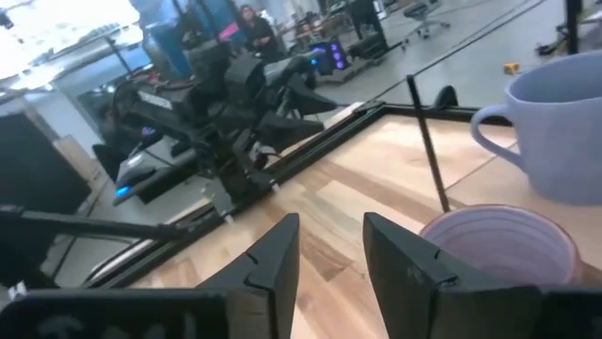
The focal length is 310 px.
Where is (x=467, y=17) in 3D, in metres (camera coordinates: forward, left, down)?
(4.507, -2.472, -2.290)

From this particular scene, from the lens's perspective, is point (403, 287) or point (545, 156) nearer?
point (403, 287)

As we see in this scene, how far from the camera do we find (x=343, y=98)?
12.465 feet

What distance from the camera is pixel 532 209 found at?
0.842ft

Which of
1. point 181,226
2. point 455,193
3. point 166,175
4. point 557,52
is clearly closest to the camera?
point 455,193

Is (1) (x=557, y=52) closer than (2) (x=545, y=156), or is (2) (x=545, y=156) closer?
(2) (x=545, y=156)

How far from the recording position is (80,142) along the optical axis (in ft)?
14.531

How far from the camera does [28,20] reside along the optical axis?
3.796 metres

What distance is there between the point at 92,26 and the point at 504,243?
5.116m

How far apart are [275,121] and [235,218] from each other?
0.250 m

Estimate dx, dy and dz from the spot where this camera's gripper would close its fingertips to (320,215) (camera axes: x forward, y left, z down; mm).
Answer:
(361, -18, 49)

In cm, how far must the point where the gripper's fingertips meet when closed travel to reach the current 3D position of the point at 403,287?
3.8

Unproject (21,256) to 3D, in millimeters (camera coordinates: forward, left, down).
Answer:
(457, 423, 128)

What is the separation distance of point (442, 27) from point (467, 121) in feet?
16.489

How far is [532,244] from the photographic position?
0.194m

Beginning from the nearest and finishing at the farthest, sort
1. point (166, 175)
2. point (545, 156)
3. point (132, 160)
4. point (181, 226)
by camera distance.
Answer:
point (545, 156) → point (181, 226) → point (166, 175) → point (132, 160)

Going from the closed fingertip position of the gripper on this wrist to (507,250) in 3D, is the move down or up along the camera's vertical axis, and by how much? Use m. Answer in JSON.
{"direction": "down", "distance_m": 0.038}

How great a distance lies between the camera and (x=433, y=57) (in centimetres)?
367.2

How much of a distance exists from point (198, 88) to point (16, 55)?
5.096 m

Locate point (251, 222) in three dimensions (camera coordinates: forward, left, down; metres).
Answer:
(0.539, 0.089, 0.090)

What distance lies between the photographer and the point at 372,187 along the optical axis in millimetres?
470

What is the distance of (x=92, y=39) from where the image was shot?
401.7cm

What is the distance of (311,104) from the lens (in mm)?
431

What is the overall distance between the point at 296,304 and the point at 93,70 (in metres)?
4.996

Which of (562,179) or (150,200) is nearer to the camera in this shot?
(562,179)

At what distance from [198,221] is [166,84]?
0.838 ft

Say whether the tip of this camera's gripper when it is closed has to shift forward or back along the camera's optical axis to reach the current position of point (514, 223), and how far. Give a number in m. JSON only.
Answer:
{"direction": "forward", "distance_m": 0.092}
